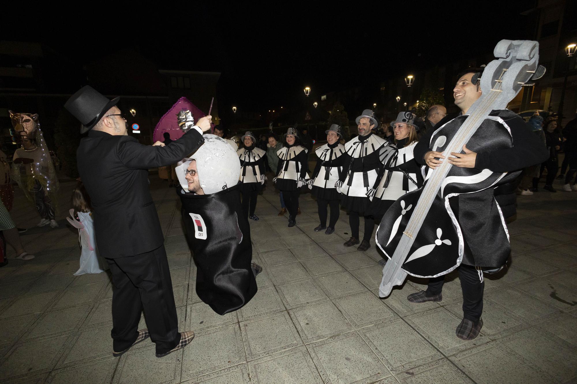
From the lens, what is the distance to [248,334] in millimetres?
2512

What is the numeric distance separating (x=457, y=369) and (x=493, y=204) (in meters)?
1.32

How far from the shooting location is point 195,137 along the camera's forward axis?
6.65 feet

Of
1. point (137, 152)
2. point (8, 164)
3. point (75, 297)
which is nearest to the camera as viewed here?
point (137, 152)

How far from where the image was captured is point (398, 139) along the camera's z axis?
353 centimetres

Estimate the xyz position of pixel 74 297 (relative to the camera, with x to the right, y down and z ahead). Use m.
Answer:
(-2.67, 1.32, 3.26)

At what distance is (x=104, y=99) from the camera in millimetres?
2023

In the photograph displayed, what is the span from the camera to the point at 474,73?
7.26 feet

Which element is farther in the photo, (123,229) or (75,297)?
(75,297)

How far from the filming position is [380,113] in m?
46.3

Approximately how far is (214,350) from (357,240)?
9.52 feet

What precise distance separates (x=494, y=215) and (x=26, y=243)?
7.53m

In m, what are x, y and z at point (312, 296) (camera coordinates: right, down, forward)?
(0.28, 1.23, 3.06)

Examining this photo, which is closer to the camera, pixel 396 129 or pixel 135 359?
pixel 135 359

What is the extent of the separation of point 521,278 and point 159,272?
413cm

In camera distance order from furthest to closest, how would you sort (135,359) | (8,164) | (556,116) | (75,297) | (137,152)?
(556,116) → (8,164) → (75,297) → (135,359) → (137,152)

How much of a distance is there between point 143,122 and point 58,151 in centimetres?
1510

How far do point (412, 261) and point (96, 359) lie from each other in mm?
2894

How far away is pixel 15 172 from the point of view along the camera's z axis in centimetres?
523

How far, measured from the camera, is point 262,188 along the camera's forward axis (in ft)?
20.8

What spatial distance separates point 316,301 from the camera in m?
2.96

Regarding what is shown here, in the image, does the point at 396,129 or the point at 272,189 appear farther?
the point at 272,189

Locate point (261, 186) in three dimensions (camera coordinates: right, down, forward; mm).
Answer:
(-611, -119, 5969)
